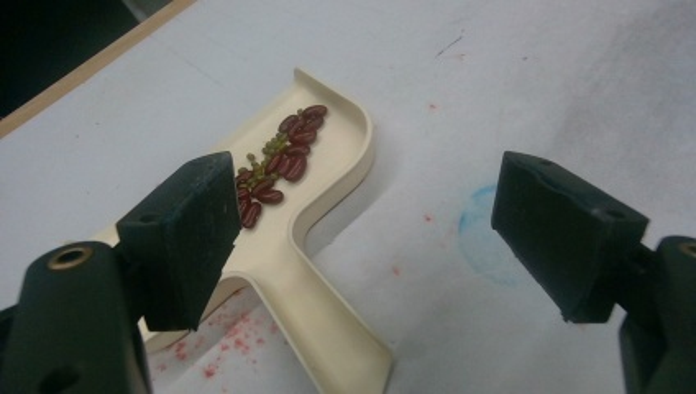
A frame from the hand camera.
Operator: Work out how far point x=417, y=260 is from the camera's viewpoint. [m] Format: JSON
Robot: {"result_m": 0.157}
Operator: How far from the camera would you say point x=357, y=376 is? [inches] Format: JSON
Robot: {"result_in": 5.4}
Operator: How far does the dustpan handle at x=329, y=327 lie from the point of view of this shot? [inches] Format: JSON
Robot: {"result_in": 6.0}
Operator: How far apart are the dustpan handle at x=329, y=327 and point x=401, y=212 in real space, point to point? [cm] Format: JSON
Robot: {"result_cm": 6.2}
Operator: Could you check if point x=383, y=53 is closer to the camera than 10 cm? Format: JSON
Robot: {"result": false}
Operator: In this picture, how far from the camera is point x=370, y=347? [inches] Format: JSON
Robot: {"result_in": 5.6}
